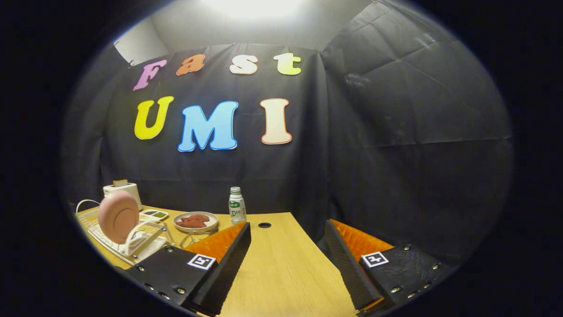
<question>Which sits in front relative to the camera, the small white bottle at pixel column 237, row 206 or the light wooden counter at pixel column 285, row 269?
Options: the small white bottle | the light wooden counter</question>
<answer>the light wooden counter</answer>
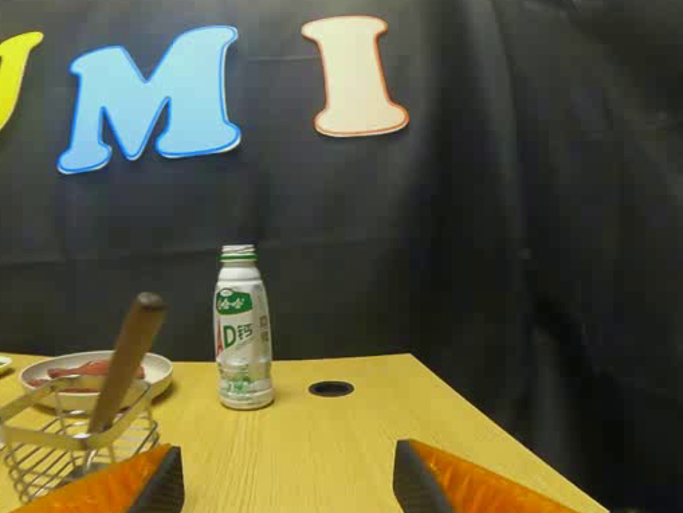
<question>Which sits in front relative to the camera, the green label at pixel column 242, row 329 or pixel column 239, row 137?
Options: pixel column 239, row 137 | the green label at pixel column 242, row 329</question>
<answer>the green label at pixel column 242, row 329</answer>
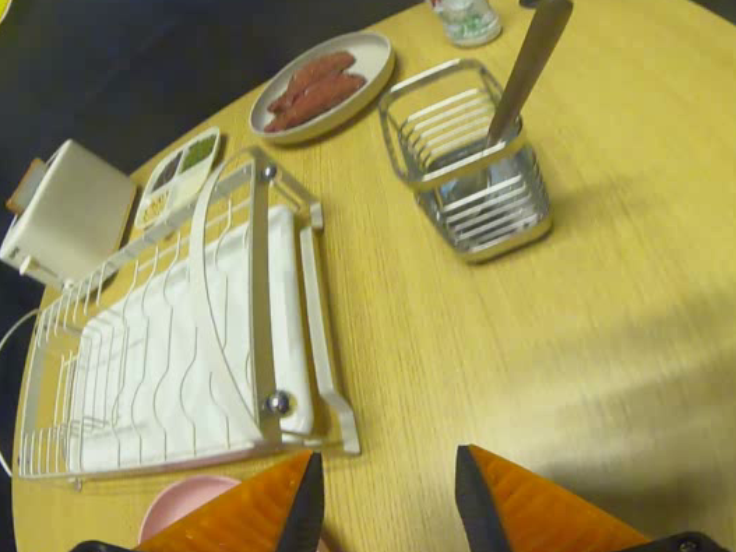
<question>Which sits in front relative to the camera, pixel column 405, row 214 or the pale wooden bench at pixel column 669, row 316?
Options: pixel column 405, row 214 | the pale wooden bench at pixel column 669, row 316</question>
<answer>the pale wooden bench at pixel column 669, row 316</answer>
